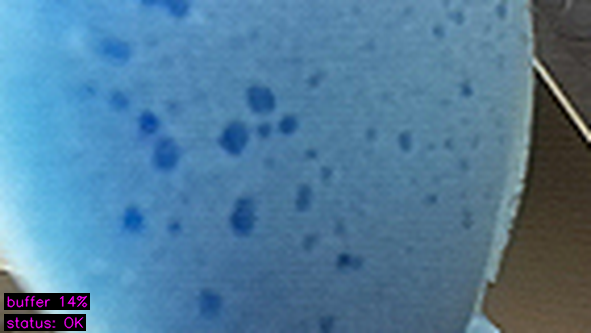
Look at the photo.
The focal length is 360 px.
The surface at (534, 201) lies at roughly 0.226 meters from the camera.
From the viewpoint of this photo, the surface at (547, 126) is 0.215 meters away.
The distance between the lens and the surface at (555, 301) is 0.240 meters.
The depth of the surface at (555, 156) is 0.216 meters.
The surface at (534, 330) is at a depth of 0.252 meters.
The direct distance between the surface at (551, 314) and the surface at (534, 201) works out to 0.082 meters.
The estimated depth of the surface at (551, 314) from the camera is 0.244 meters.
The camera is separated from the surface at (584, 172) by 0.214 meters.
